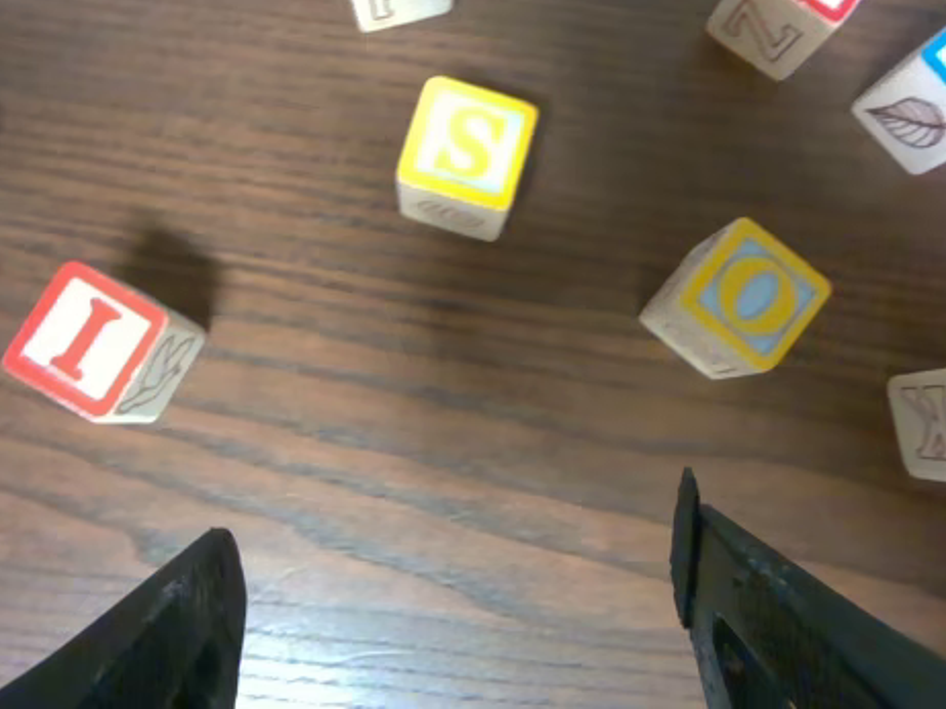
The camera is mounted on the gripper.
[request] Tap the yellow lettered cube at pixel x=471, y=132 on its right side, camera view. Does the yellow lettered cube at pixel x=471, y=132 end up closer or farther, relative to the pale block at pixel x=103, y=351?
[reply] Closer
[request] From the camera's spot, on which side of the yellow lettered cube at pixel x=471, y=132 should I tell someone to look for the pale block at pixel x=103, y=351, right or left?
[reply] Left
